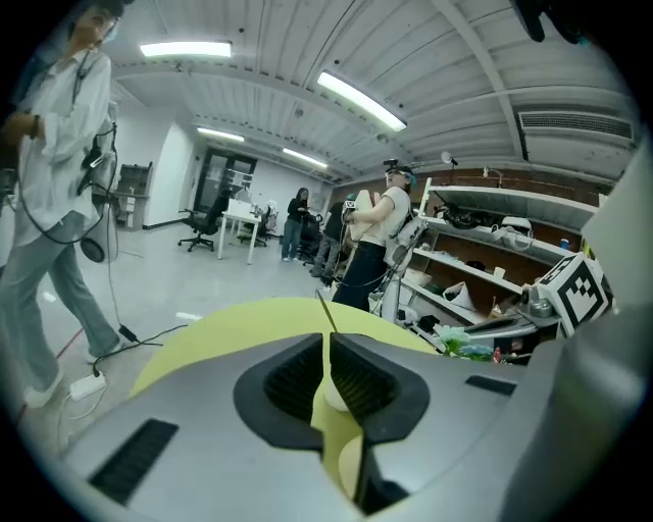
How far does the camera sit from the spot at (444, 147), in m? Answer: 2.103 metres.
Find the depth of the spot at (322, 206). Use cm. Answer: 586.5 centimetres.
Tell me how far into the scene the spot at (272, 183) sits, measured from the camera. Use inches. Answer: 206.8 inches.
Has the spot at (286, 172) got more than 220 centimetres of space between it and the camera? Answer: Yes.
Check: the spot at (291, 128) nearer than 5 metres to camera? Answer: Yes.
